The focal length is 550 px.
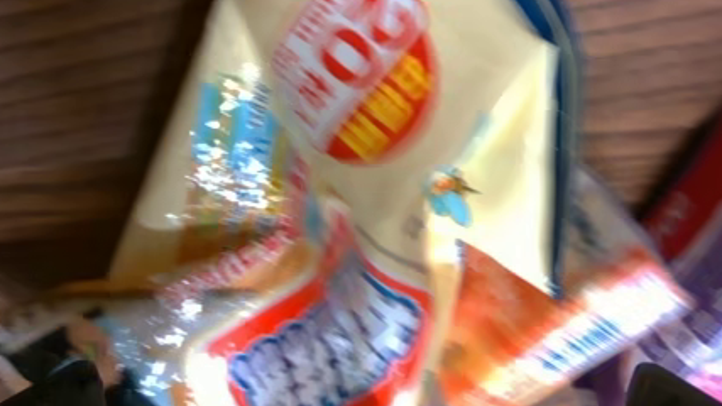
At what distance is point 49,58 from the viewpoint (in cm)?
13.8

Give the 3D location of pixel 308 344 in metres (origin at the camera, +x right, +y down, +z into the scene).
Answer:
(-0.014, 0.038, 0.146)

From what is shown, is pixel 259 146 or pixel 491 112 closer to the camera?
pixel 491 112

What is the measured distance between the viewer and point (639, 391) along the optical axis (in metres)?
0.08

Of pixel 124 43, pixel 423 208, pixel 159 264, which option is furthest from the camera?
pixel 159 264

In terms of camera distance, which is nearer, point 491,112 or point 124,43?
point 491,112

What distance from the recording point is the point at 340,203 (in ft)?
0.40

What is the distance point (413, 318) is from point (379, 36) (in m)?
0.06

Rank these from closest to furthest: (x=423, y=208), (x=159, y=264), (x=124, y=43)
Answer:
(x=423, y=208) → (x=124, y=43) → (x=159, y=264)

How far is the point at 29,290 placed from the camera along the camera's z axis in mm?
187

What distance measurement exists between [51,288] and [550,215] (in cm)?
16.4

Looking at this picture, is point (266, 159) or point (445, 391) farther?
point (445, 391)

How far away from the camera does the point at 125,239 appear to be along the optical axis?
0.545 feet

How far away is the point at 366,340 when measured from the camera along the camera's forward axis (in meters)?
0.13

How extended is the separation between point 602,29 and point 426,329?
0.10 metres

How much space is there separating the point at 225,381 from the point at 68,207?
72 millimetres

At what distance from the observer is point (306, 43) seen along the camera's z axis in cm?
11.4

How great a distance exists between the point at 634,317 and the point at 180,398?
127 mm

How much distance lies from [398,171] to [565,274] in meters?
0.06

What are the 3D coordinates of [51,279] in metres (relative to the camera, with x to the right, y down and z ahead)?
(-0.106, 0.026, 0.185)

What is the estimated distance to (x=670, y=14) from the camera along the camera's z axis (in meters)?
0.15

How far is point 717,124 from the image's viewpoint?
171mm

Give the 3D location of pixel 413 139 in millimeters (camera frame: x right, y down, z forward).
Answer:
(11, -13, 113)
